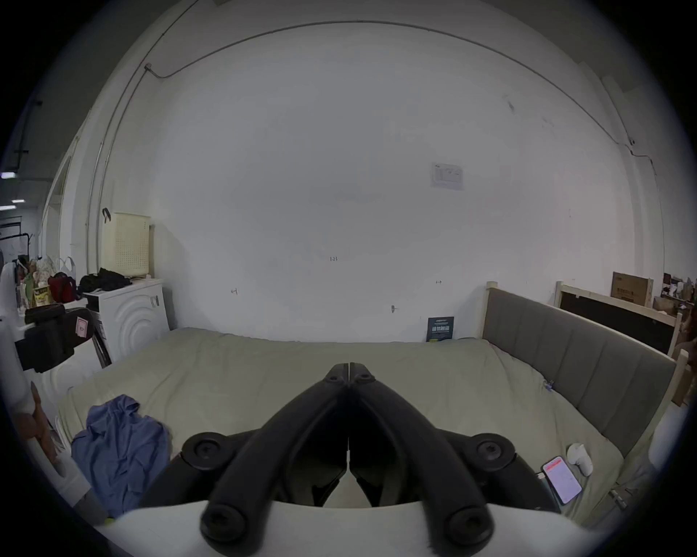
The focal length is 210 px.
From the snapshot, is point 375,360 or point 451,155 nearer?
point 375,360

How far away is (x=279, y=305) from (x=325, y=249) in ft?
1.419

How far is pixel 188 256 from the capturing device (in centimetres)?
115.9

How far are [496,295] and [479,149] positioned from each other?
3.110ft

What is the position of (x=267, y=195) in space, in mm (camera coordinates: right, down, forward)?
(-484, -495, 1096)

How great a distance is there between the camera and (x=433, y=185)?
1063mm

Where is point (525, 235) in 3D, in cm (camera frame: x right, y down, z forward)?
(121.7, -30.1, 106.0)

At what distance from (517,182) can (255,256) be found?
181.0cm

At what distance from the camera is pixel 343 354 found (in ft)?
3.223

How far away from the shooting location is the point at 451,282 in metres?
1.134

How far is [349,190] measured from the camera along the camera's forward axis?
42.67 inches

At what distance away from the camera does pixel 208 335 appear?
106.9cm

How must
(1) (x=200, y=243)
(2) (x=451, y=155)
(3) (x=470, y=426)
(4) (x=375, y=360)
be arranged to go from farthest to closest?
(1) (x=200, y=243), (2) (x=451, y=155), (4) (x=375, y=360), (3) (x=470, y=426)

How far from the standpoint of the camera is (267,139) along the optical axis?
1047 millimetres

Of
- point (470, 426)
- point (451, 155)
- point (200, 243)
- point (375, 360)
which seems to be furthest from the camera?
point (200, 243)

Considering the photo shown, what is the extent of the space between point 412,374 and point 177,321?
5.446ft

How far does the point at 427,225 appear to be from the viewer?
1.096 meters

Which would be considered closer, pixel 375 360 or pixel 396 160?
pixel 375 360

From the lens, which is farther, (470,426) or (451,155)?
(451,155)

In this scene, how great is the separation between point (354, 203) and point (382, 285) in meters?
0.483

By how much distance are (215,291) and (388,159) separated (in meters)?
1.362

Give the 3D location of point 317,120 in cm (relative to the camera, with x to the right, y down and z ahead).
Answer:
(-19.6, -97.9, 102.6)

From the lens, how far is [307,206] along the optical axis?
1.100m
